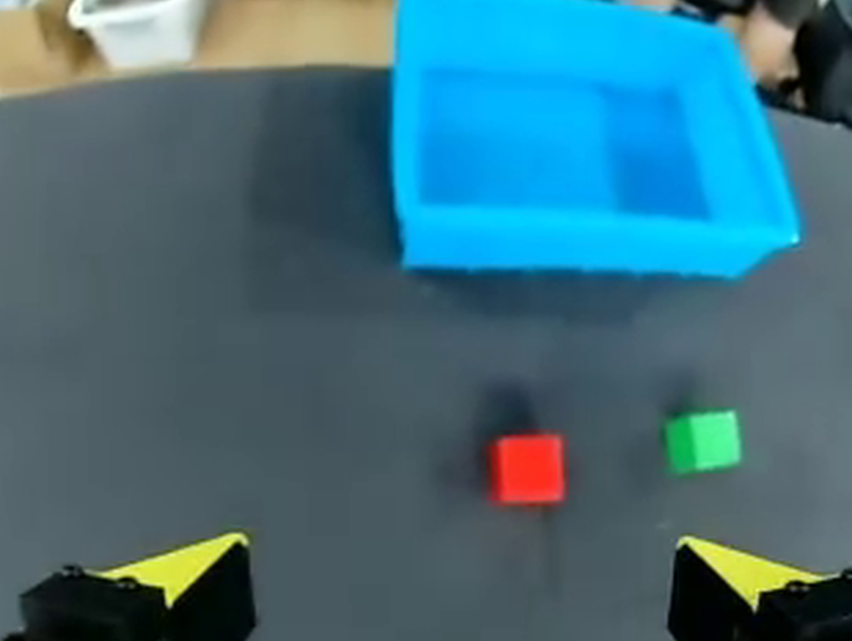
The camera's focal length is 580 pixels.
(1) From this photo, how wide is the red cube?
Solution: 3.8 centimeters
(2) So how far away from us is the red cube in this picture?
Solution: 27.3 centimeters
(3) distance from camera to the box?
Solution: 36.4 centimeters
